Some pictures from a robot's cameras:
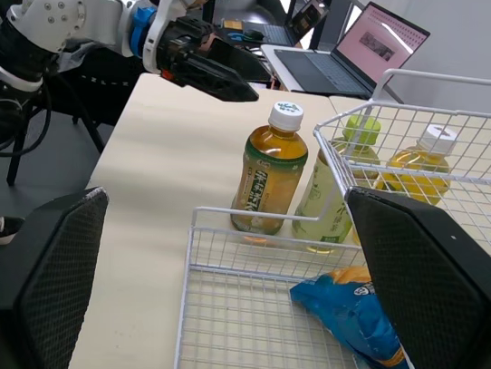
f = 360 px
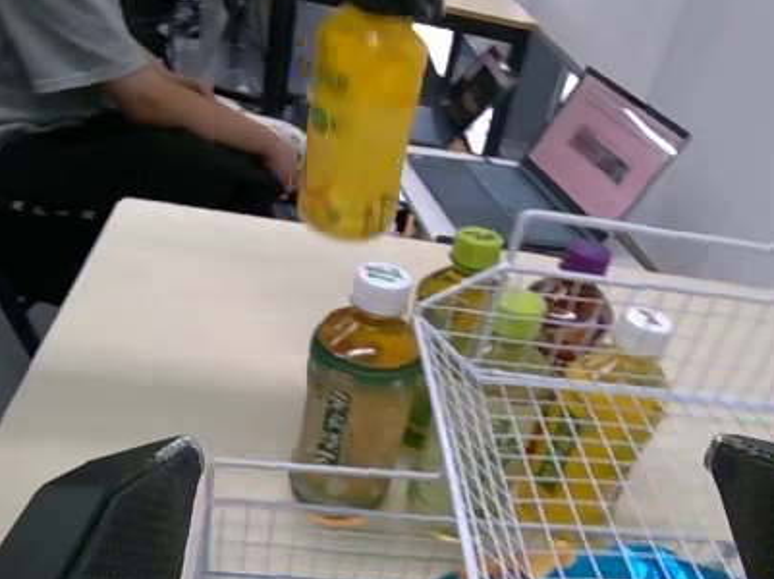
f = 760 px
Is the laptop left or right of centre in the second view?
right

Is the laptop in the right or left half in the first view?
right

